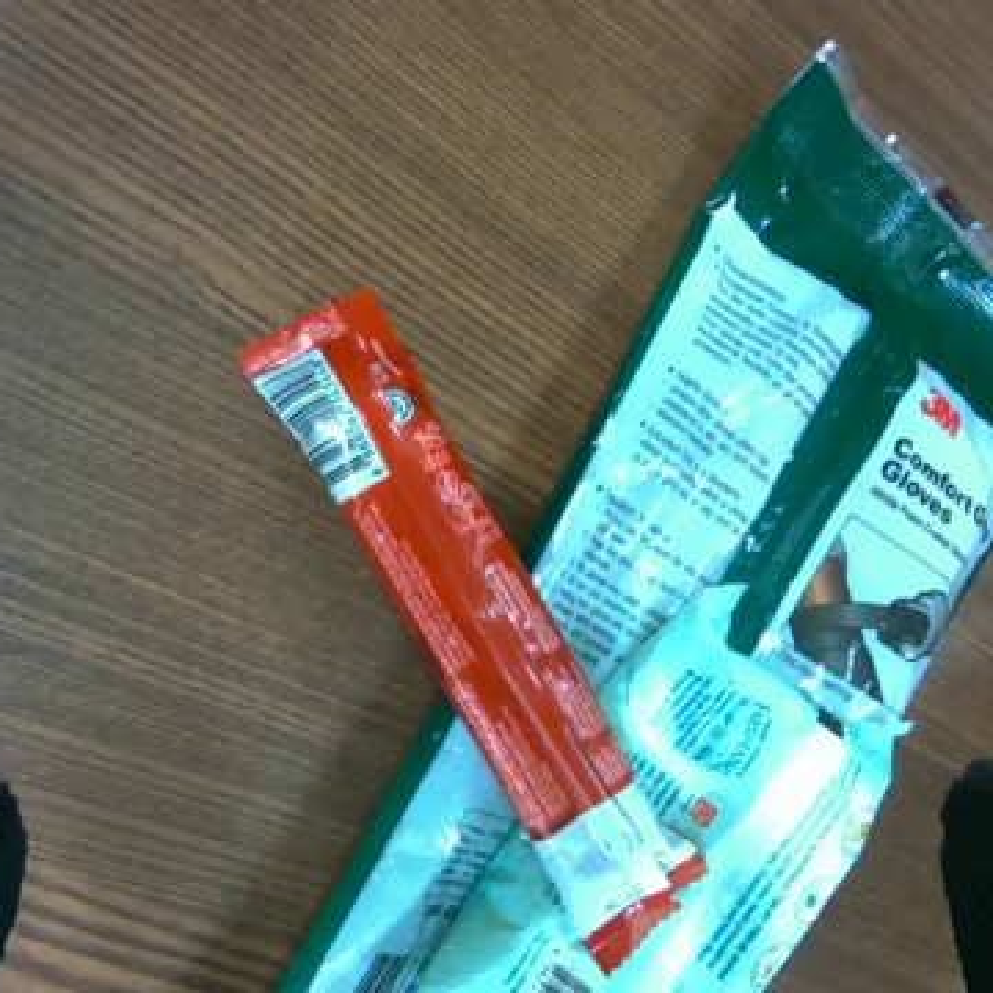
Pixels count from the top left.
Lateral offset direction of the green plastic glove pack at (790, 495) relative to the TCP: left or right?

Right.

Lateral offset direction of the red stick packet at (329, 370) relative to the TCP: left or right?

Left.

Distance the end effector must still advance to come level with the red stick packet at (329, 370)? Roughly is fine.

Around 4in.

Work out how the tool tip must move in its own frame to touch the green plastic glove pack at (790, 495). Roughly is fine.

3in right, 1in down, 5in forward.

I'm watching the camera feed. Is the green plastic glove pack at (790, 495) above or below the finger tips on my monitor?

Above.

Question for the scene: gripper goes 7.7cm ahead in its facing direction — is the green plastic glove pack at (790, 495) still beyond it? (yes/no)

Yes.

